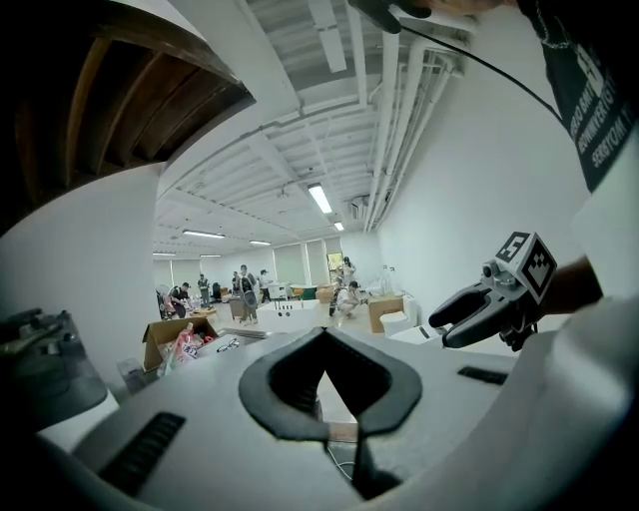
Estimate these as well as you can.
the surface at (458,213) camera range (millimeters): 1041
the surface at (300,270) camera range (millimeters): 5107
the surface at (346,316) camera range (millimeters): 3852
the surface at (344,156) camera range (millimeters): 1871
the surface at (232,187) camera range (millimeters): 2159
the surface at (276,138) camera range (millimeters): 1387
